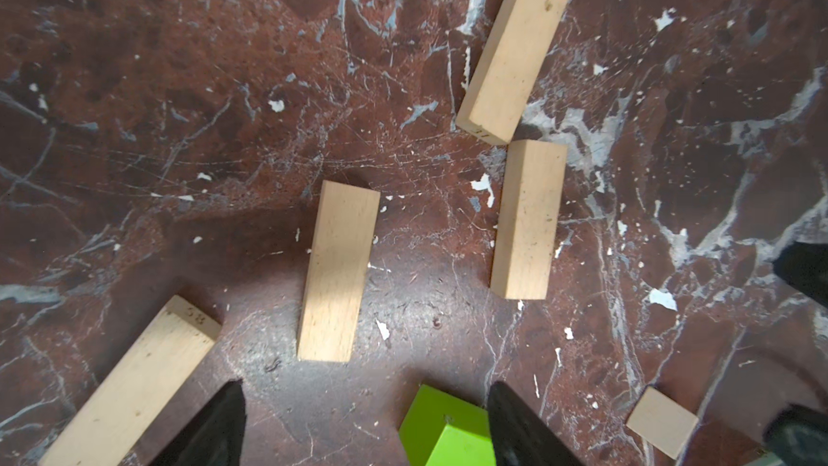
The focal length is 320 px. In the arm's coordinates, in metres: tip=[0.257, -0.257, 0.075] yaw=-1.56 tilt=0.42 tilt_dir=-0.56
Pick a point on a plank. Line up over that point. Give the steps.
Plank: at (338, 270)
Where the gripper would land: (337, 324)
Error right in the image ~ 0.000 m
Error up in the image ~ 0.023 m
Image right, in the arm's axes = (cos(yaw), sin(yaw)) = (cos(-1.56), sin(-1.56)) = (0.011, -1.000)
Image up, in the arm's axes = (-sin(yaw), cos(yaw)) = (1.000, 0.011)
Move = error right * image right + error up * image up = 0.000 * (0.011, -1.000) + 0.023 * (1.000, 0.011) = (0.023, 0.000) m
Goal = tip + move = (0.257, -0.257) + (0.023, 0.000) = (0.280, -0.257) m
Distance to move = sqrt(0.023**2 + 0.000**2) = 0.023 m
Lined up before moving (within 0.02 m)? 0.023 >= 0.02, so no
